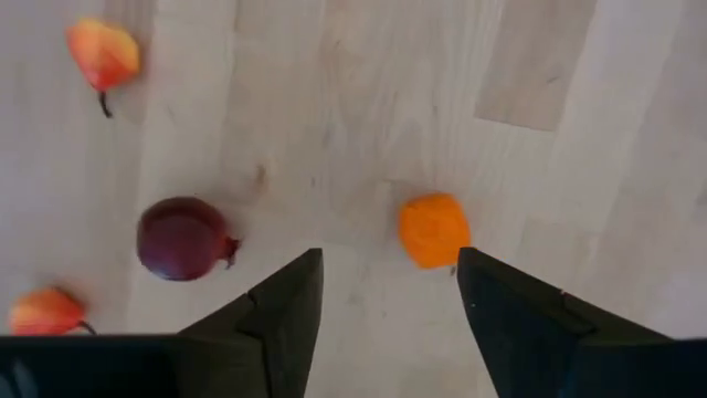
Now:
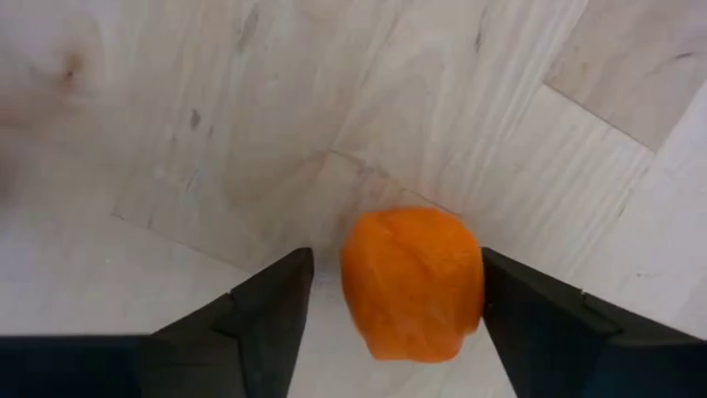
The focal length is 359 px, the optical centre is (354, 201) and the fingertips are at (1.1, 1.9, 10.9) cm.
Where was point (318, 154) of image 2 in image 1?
[371, 182]
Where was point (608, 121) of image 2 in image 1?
[518, 124]
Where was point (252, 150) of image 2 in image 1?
[340, 188]
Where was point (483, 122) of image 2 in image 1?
[449, 146]
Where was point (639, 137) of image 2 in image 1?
[540, 127]
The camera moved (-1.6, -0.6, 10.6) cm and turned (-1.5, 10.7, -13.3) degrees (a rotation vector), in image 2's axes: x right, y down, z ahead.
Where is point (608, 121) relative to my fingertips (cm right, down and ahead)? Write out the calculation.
Same point in image 1: (518, 124)
Lens distortion: small
Corrected for the turn = (518, 124) rotated by (1.5, -10.7, 13.3) degrees = (457, 150)
Parallax in x = 457 - 608 = -151 px
Pixels from centre = 457 - 354 = 103 px
Depth = (focal length * move right - pixels from centre * move ahead) / parallax = (359 * (-1.6) - 103 * 10.6) / (-151) = (-574.4 - 1091.8) / (-151) = -1666.2 / (-151) = 11.0 cm
Right of the camera = (x - centre x) * depth / focal length = (608 - 354) * 11.0 / 359 = 7.8 cm
Down from the camera = (y - centre y) * depth / focal length = (121 - 201) * 11.0 / 359 = -2.5 cm
Offset = (right, down, depth) - fingertips = (7.8, -2.5, 11.0) - (1.1, 1.9, 10.9) = (6.7, -4.4, 0.1) cm
Between the fingers? no
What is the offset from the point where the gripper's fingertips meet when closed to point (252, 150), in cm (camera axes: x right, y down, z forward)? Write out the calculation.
Same point in image 1: (340, 188)
Lens distortion: small
Corrected for the turn = (340, 188) rotated by (1.5, -10.7, 13.3) degrees = (277, 167)
Parallax in x = 277 - 252 = 25 px
Pixels from centre = 277 - 354 = -77 px
Depth = (focal length * move right - pixels from centre * move ahead) / parallax = (359 * (-1.6) - (-77) * 10.6) / 25 = (-574.4 - (-816.2)) / 25 = 241.8 / 25 = 9.7 cm
Right of the camera = (x - centre x) * depth / focal length = (252 - 354) * 9.7 / 359 = -2.8 cm
Down from the camera = (y - centre y) * depth / focal length = (150 - 201) * 9.7 / 359 = -1.4 cm
Offset = (right, down, depth) - fingertips = (-2.8, -1.4, 9.7) - (1.1, 1.9, 10.9) = (-3.9, -3.3, -1.2) cm
Between the fingers? no
